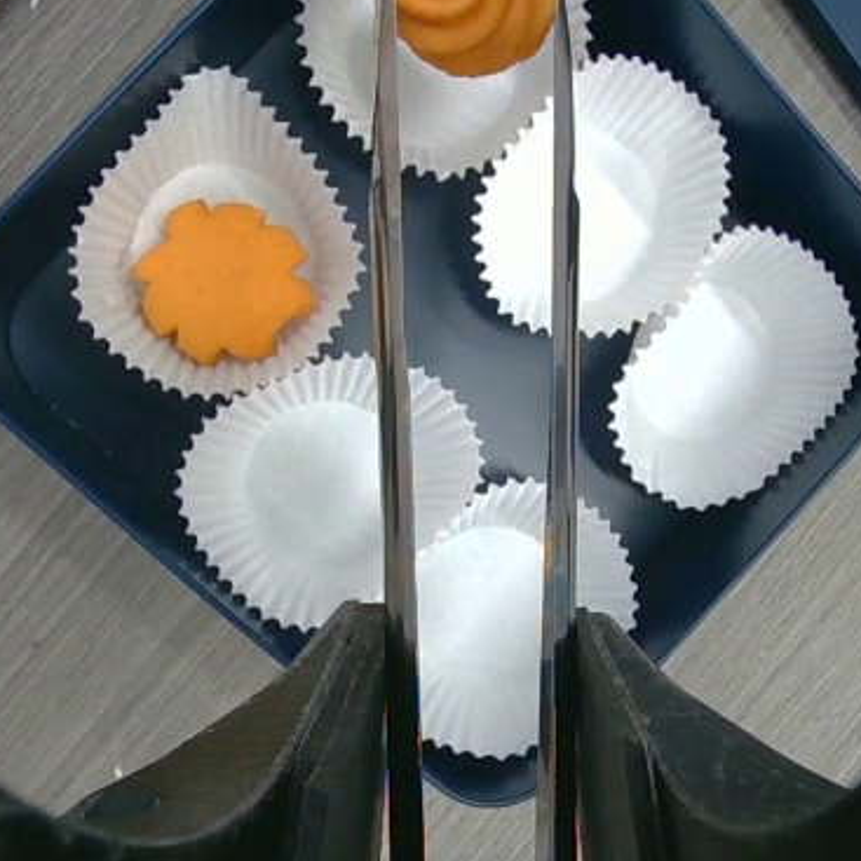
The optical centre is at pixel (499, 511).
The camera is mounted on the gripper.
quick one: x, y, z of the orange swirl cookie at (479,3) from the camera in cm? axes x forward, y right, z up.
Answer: (15.0, -0.3, 8.3)
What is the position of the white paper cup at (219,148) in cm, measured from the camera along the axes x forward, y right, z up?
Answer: (23.4, -7.2, 9.3)
